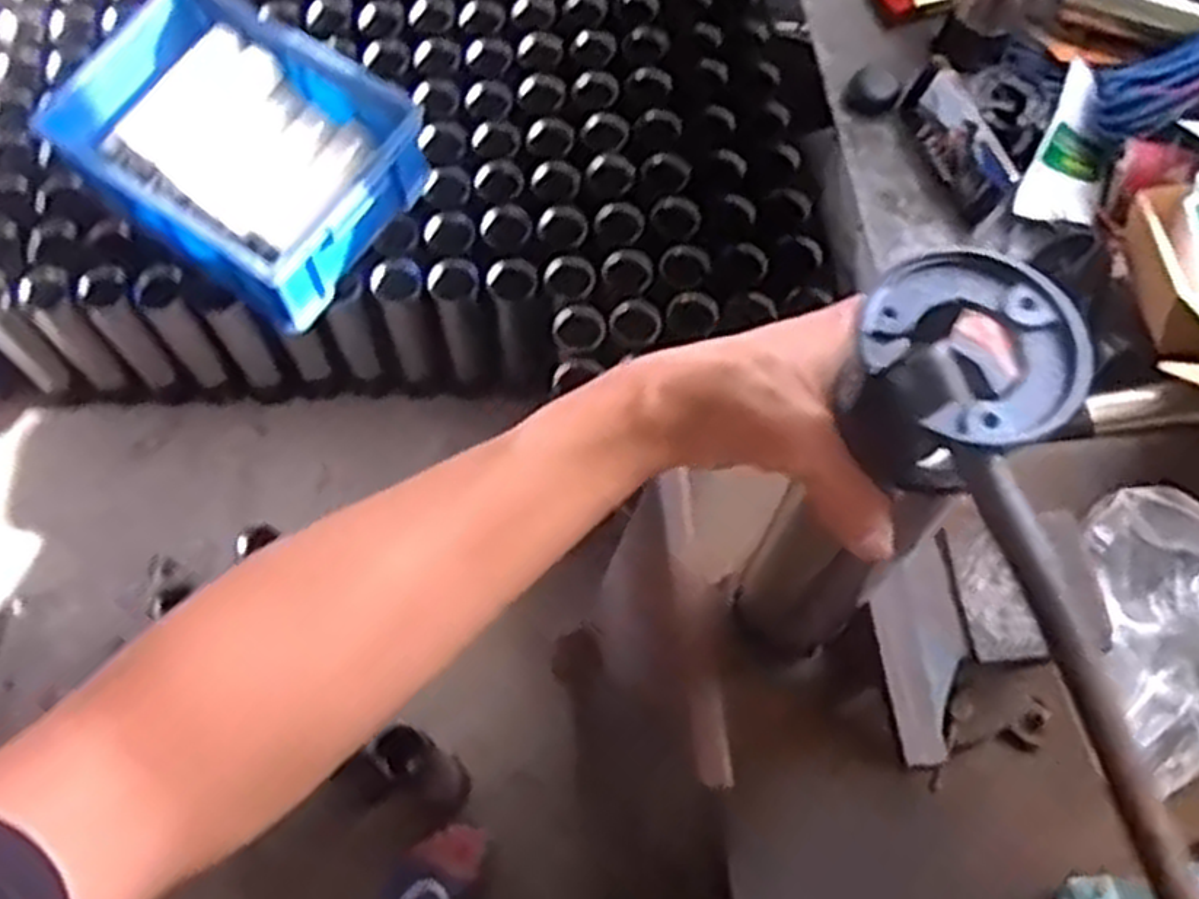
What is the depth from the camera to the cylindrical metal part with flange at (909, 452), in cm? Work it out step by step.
Opposite edges: (734, 606), (1077, 305)
Real size parallel to the image plane ≈ 20.7 cm
Size in pixels = √((1077 - 734)² + (606 - 305)²) = 456 px
Focal length ≈ 1100 px
Distance from the camera = focal length × real size / size in pixels = 1100 × 20.7 / 456 = 49.9 cm
